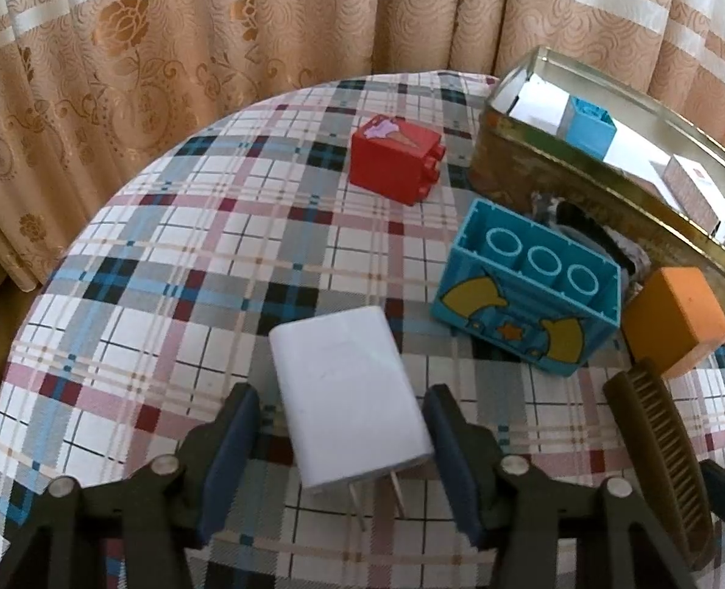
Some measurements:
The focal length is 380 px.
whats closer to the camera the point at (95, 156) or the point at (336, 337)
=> point at (336, 337)
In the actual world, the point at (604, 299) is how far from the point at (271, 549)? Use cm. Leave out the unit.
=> 13.8
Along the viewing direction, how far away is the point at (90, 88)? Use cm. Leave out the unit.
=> 34.4
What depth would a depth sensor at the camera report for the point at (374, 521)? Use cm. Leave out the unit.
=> 10.0
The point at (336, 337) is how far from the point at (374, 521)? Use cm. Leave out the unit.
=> 6.0
